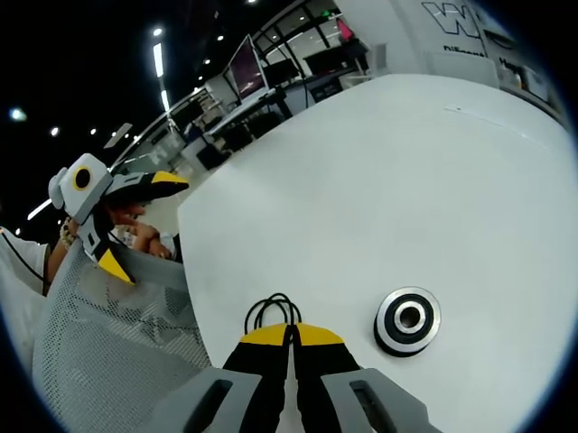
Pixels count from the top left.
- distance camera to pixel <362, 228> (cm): 17
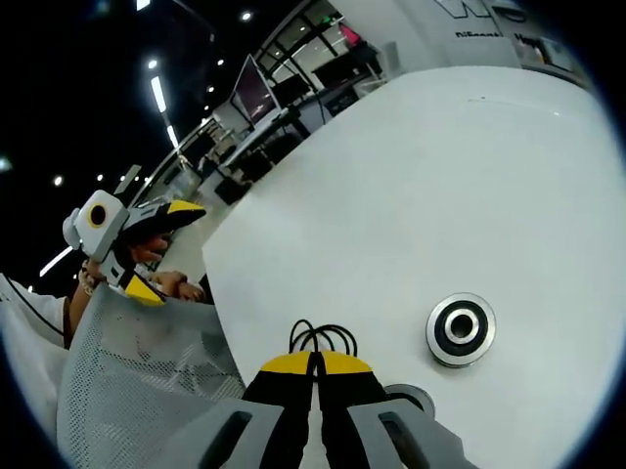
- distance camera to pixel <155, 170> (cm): 387
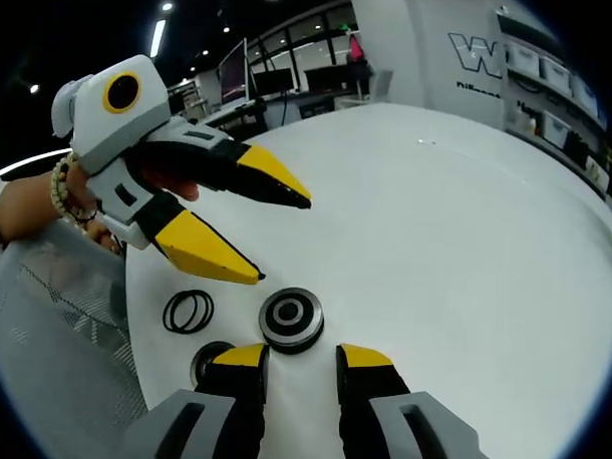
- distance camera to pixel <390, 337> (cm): 12
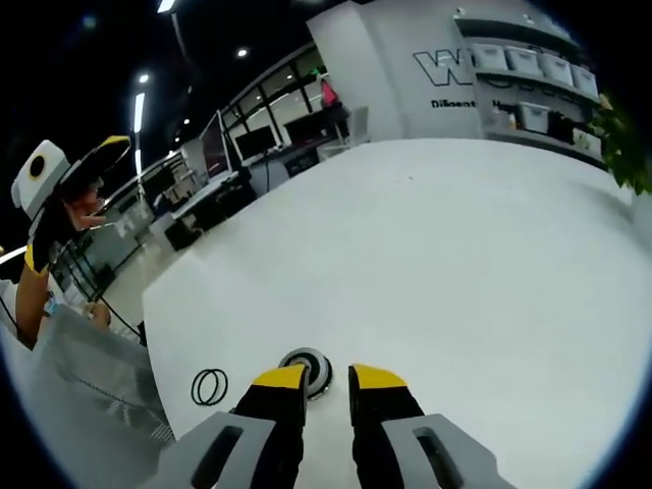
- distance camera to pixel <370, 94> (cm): 172
